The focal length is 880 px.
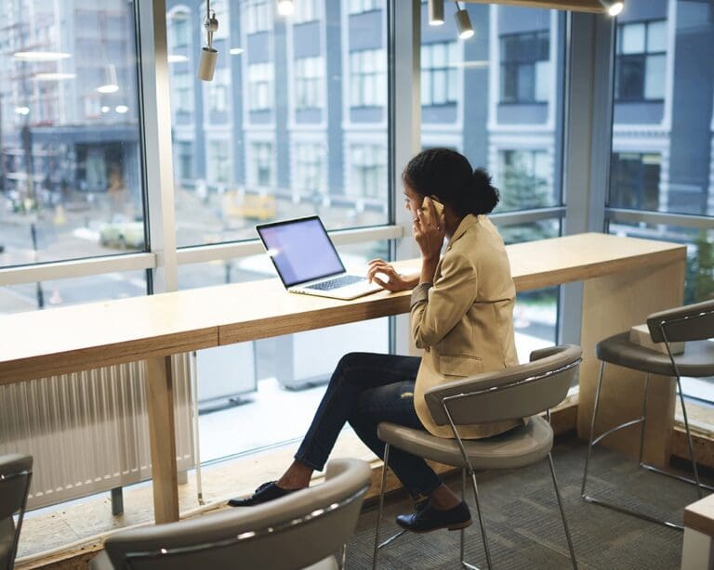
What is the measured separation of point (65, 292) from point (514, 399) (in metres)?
1.86

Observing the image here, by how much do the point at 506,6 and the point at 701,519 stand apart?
329cm

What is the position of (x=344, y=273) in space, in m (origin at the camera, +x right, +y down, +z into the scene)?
(-0.04, -0.04, 3.14)

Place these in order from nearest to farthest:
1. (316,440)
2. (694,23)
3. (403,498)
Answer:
(316,440) → (403,498) → (694,23)

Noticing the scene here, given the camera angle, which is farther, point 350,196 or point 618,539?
point 350,196

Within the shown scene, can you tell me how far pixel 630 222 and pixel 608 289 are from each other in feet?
2.55

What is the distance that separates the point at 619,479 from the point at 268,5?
8.16ft

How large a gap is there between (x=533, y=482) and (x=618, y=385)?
68 cm

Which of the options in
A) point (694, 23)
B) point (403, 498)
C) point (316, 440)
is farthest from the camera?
point (694, 23)

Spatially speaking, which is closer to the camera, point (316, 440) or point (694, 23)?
point (316, 440)

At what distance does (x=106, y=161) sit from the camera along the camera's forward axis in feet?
11.0

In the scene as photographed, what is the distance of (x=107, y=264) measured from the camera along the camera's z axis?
10.8 feet

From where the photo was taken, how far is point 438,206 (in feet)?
8.59

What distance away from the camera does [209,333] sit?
245 cm

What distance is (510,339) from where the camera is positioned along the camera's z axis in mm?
2598

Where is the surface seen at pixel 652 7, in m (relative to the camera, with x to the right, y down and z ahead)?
(1.44, -1.36, 4.31)

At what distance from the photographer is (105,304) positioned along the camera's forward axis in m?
2.74

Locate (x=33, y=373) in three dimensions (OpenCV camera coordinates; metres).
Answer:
(-0.79, 0.22, 2.15)

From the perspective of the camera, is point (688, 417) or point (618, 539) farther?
point (688, 417)

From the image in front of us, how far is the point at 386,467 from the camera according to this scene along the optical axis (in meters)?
2.64

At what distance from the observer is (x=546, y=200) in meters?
4.86

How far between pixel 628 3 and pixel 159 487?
330 cm

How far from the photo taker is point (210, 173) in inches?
144
